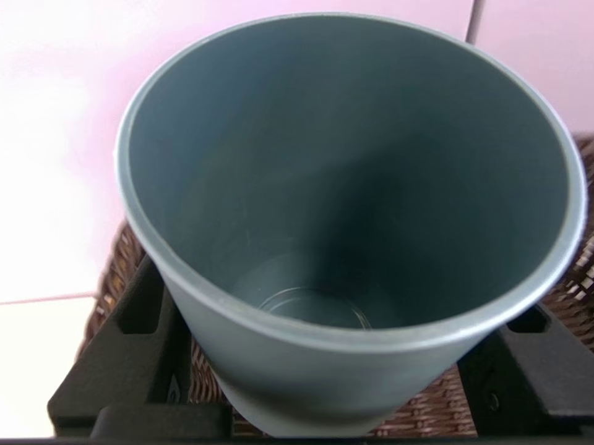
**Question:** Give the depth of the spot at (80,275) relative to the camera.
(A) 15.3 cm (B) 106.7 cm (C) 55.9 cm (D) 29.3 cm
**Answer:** D

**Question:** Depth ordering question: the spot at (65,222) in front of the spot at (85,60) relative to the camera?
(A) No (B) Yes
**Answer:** A

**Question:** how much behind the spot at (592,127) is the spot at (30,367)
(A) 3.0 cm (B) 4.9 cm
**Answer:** B

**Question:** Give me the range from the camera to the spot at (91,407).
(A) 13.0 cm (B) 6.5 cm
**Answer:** B

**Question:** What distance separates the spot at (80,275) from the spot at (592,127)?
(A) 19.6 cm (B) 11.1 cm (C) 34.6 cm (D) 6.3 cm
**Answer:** C

